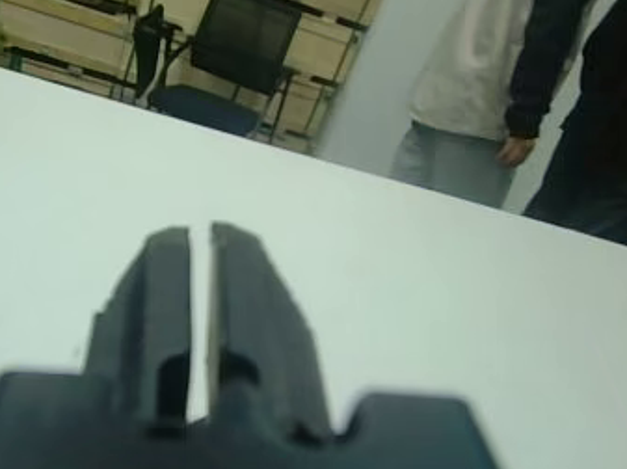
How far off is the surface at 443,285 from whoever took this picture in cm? 48
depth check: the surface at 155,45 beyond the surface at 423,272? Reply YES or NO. YES
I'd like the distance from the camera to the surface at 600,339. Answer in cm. 49
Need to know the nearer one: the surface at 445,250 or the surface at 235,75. surface at 445,250
